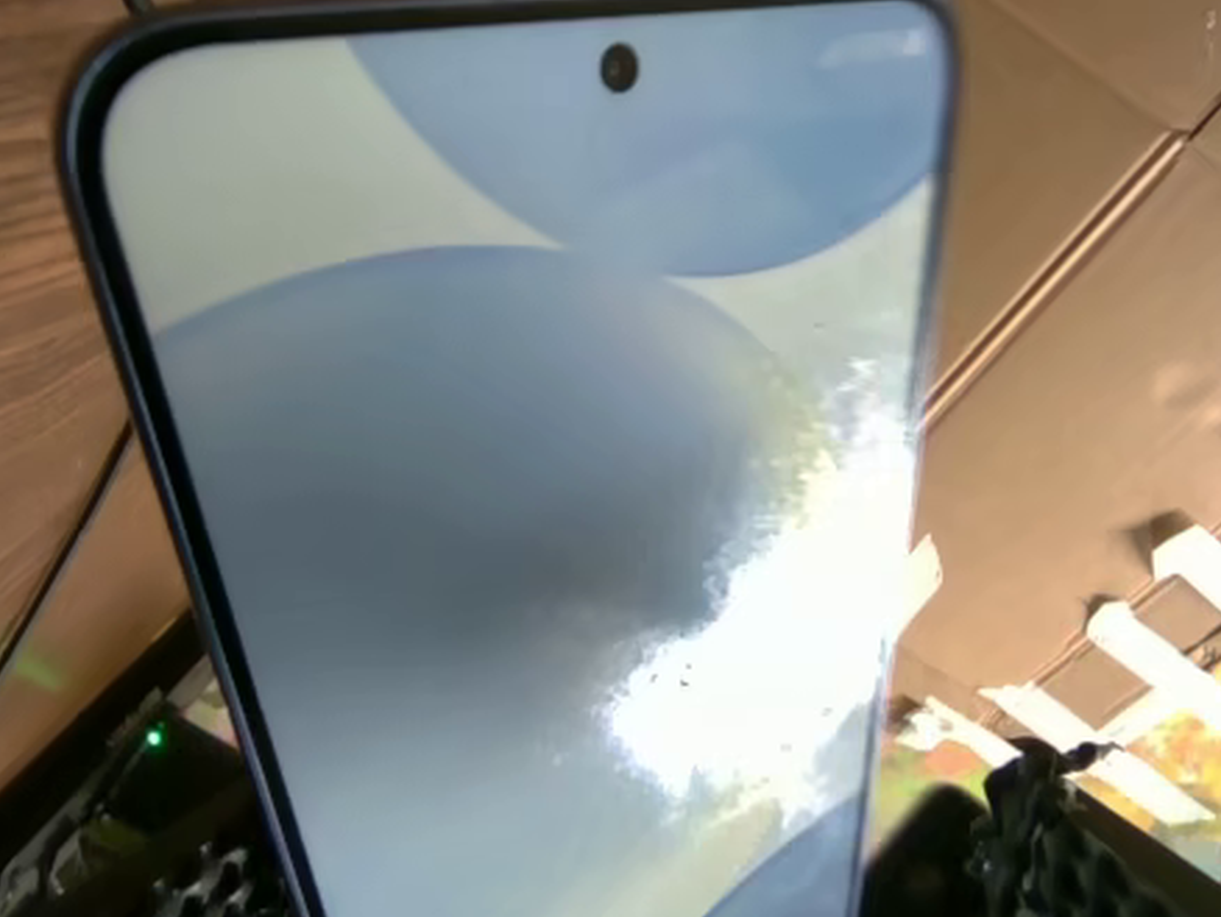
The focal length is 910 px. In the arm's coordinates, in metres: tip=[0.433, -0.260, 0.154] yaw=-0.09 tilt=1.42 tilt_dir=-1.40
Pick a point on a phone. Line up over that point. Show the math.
Phone: at (511, 241)
Going straight down, the gripper lands at: (606, 817)
Error right in the image ≈ 0.045 m (measured in the arm's xy plane; from this camera angle, the point appears left of the landing spot)
Error up in the image ≈ 0.021 m
Image right, in the arm's axes = (cos(yaw), sin(yaw)) = (cos(-0.09), sin(-0.09)) = (0.996, -0.090)
Image up, in the arm's axes = (-sin(yaw), cos(yaw)) = (0.090, 0.996)
Move = error right × image right + error up × image up = 0.045 × (0.996, -0.090) + 0.021 × (0.090, 0.996) = (0.047, 0.017) m
New position = tip + move = (0.433, -0.260) + (0.047, 0.017) = (0.480, -0.243) m
Distance to move = √(0.047² + 0.017²) = 0.050 m
Lined up before moving (within 0.02 m)? 0.050 ≥ 0.02, so no
